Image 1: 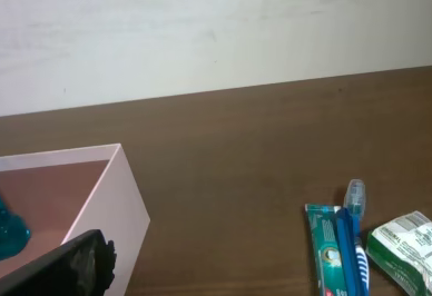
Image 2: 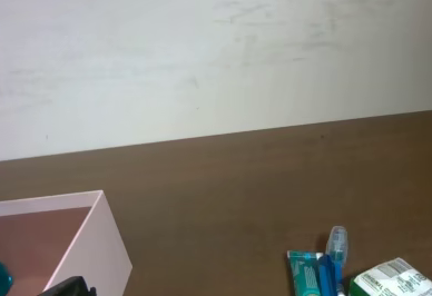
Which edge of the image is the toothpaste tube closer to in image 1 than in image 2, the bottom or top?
top

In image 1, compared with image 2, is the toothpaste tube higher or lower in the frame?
higher

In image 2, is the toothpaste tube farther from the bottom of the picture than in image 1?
no

